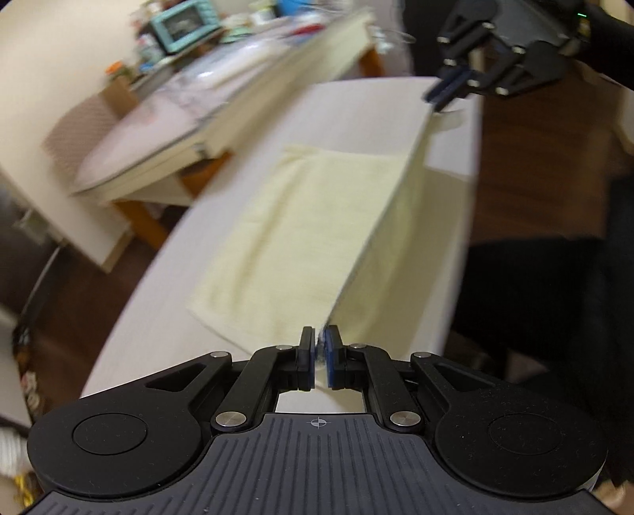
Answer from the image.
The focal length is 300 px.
In three-dimensional space, how far apart are the point at column 174, row 318 and the pale yellow towel located at column 309, row 221?
roughly 7.6 inches
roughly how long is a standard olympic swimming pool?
50 metres
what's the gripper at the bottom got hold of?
the edge of a pale yellow cloth
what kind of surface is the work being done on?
a white tabletop
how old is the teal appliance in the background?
Can't tell its age from a photo.
